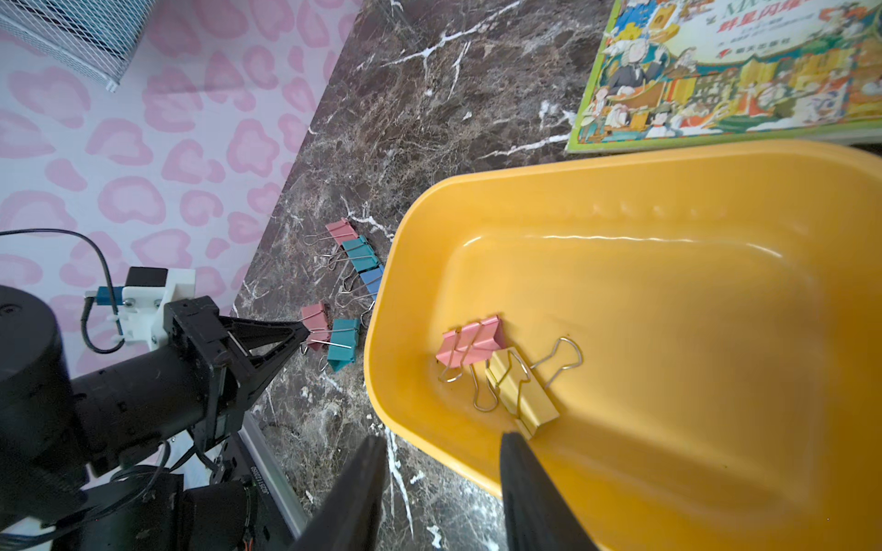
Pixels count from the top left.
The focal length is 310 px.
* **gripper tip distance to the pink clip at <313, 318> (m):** 0.31
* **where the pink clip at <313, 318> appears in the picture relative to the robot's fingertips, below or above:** above
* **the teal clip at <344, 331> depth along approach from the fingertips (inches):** 8
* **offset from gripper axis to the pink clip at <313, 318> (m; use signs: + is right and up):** -0.15, -0.12
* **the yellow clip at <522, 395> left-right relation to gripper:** right
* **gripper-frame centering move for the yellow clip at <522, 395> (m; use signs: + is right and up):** 0.05, -0.06
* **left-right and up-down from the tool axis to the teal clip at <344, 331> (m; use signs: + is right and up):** -0.10, -0.11
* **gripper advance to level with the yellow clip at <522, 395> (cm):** 8
